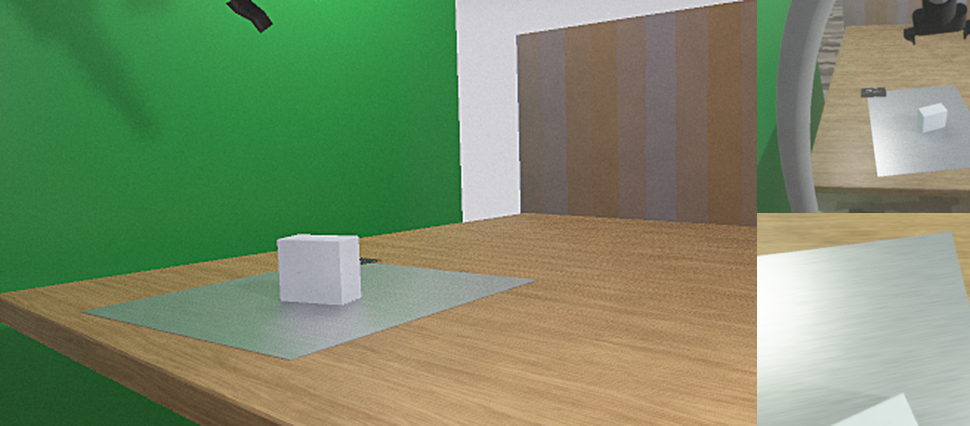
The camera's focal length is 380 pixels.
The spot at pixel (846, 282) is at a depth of 397 mm.
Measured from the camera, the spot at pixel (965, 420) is 367 mm away.
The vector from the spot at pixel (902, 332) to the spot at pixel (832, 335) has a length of 70 mm.
